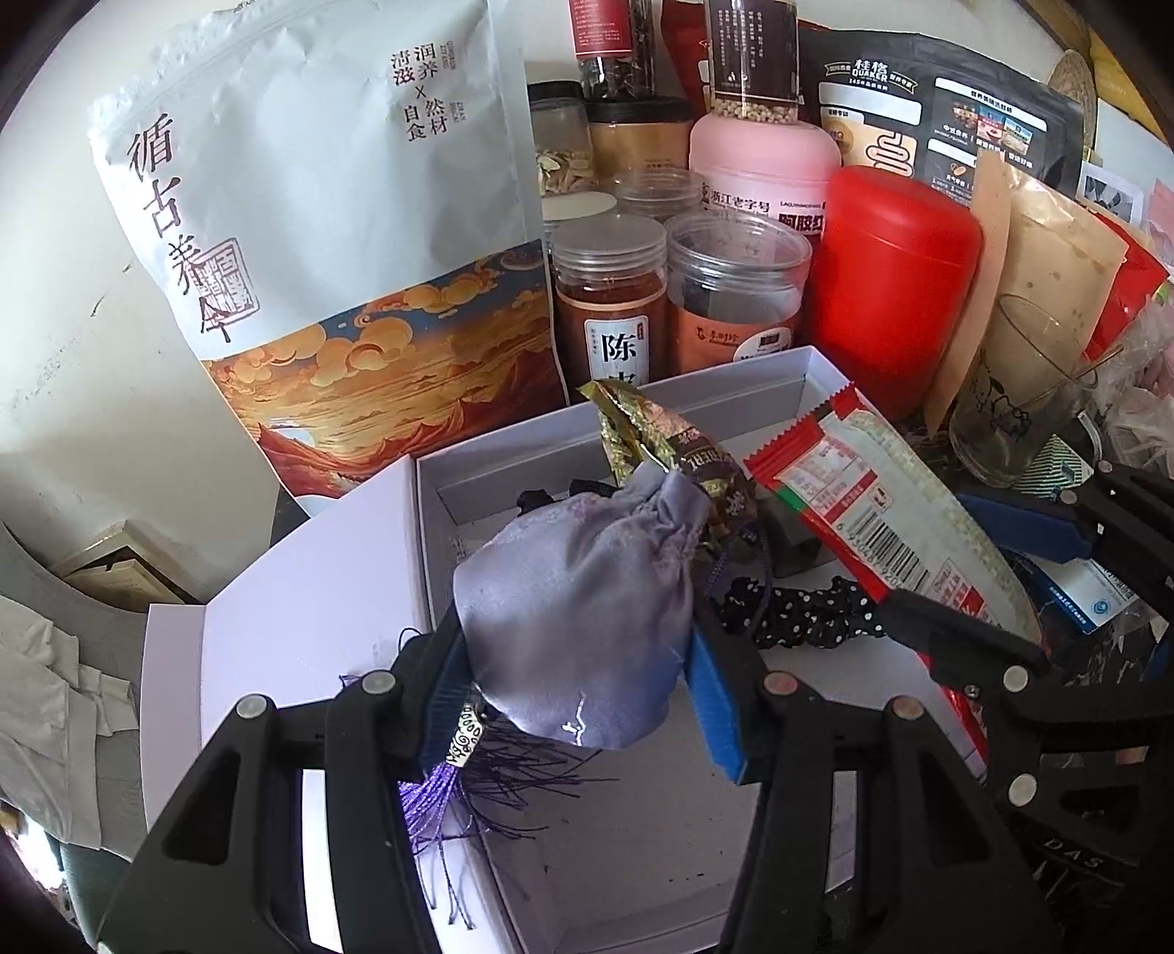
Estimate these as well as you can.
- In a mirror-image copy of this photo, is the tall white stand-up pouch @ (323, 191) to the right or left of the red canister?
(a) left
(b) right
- b
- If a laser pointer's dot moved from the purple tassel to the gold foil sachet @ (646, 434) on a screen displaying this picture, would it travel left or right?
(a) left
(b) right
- b
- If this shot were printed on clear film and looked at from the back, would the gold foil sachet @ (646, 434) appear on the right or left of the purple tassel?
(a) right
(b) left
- b
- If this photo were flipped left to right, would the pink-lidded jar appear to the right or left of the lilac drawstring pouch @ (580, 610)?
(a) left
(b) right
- a
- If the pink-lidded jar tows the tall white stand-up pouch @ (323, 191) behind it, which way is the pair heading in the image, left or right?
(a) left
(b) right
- b
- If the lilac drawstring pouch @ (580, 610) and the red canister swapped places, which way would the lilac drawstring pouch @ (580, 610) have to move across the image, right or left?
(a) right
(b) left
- a
